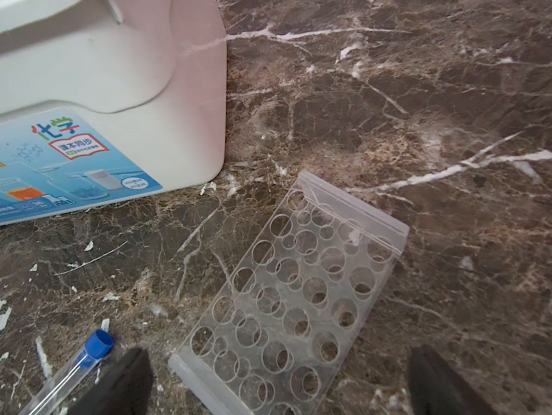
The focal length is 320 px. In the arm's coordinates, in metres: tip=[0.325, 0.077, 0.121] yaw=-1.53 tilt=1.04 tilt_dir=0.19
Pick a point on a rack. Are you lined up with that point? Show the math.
Rack: pixel (293, 306)
Going straight down, the gripper lands at: (322, 378)
Gap right in the image: about -0.015 m
Gap up in the image: about 0.038 m
Image right, in the arm's axes = (cos(yaw), sin(yaw)) = (cos(-1.53), sin(-1.53)) = (0.041, -0.999)
Image up, in the arm's axes = (-sin(yaw), cos(yaw)) = (0.999, 0.041)
Move = gap right * image right + gap up * image up = -0.015 * (0.041, -0.999) + 0.038 * (0.999, 0.041) = (0.037, 0.017) m
New position = tip + move = (0.325, 0.077) + (0.037, 0.017) = (0.362, 0.094) m
Length of the move = sqrt(0.037^2 + 0.017^2) = 0.041 m
Lined up (within 0.02 m)? 0.041 >= 0.02, so no
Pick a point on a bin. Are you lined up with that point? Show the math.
Bin: pixel (17, 80)
Going straight down, the gripper lands at: (322, 378)
Gap right in the image: about -0.117 m
Gap up in the image: about 0.113 m
Image right, in the arm's axes = (cos(yaw), sin(yaw)) = (cos(-1.53), sin(-1.53)) = (0.041, -0.999)
Image up, in the arm's axes = (-sin(yaw), cos(yaw)) = (0.999, 0.041)
Move = gap right * image right + gap up * image up = -0.117 * (0.041, -0.999) + 0.113 * (0.999, 0.041) = (0.108, 0.122) m
New position = tip + move = (0.325, 0.077) + (0.108, 0.122) = (0.433, 0.199) m
Length of the move = sqrt(0.108^2 + 0.122^2) = 0.163 m
Lined up (within 0.02 m)? 0.163 >= 0.02, so no
